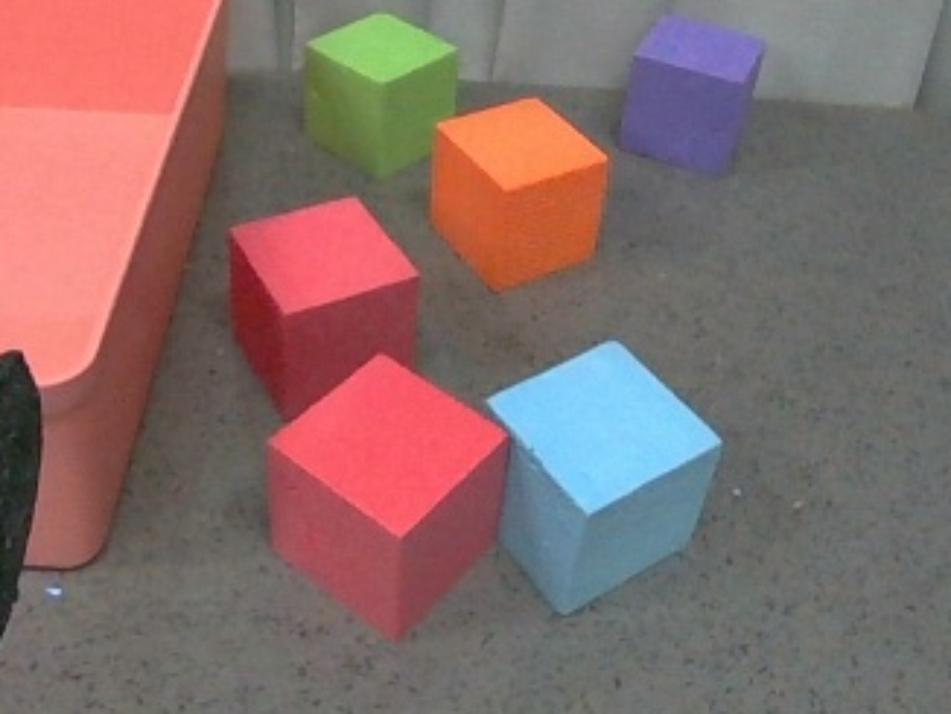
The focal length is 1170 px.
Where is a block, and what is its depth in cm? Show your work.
Position in the image: (389, 476)
Edge pixels: (314, 578), (455, 399)
Span in the image = √((455 - 314)² + (578 - 399)²) = 228 px
Actual span ≈ 7.9 cm
Depth = focal length · actual span / span in the image = 1170 · 7.9 / 228 = 40.5 cm
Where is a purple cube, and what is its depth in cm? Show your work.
Position in the image: (692, 68)
Edge pixels: (671, 160), (707, 25)
Span in the image = √((707 - 671)² + (160 - 25)²) = 140 px
Actual span ≈ 8.0 cm
Depth = focal length · actual span / span in the image = 1170 · 8.0 / 140 = 66.9 cm
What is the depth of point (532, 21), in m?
0.720
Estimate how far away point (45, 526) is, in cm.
39.5
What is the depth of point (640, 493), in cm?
39.1
